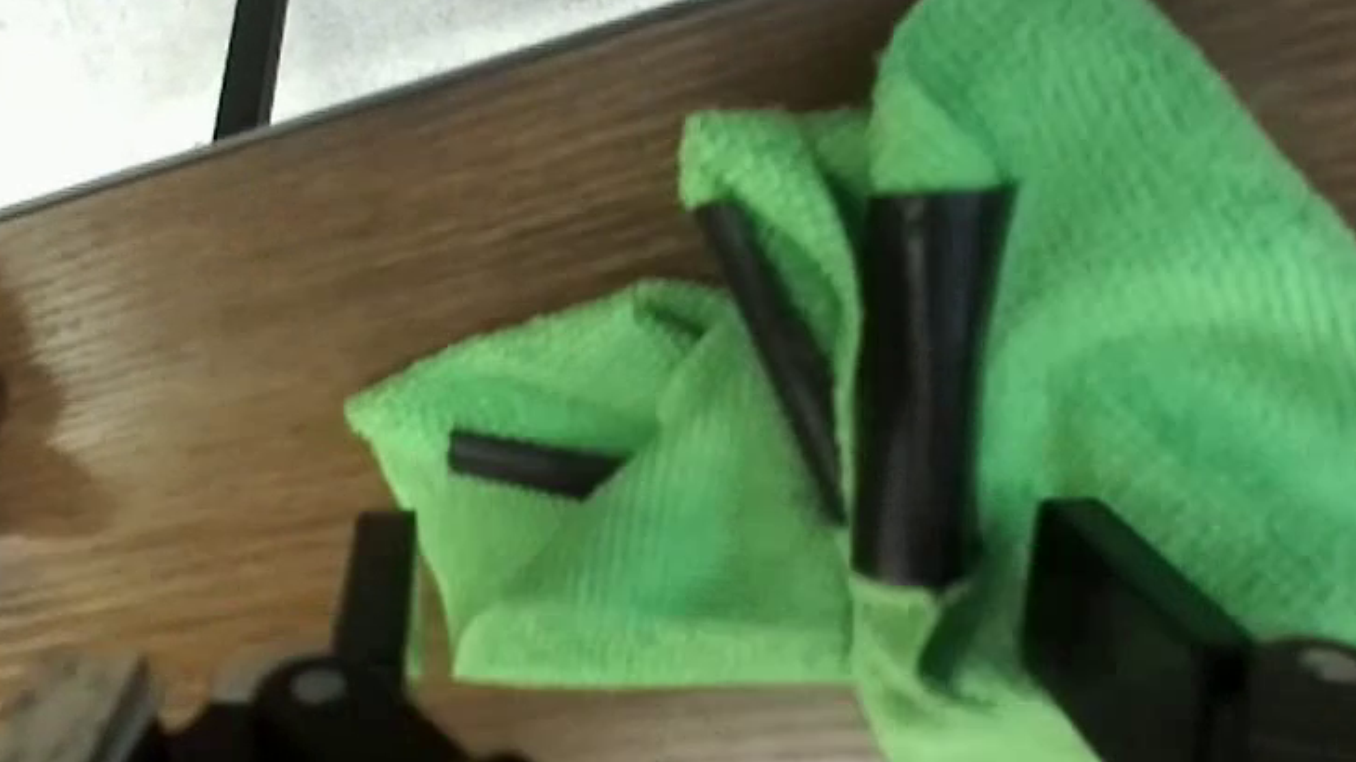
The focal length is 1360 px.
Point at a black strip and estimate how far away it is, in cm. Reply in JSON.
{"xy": [552, 471], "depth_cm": 20.3}
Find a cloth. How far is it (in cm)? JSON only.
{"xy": [1228, 387], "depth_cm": 15.1}
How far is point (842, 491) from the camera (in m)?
0.171
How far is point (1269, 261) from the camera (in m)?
0.146
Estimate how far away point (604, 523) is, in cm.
19.3
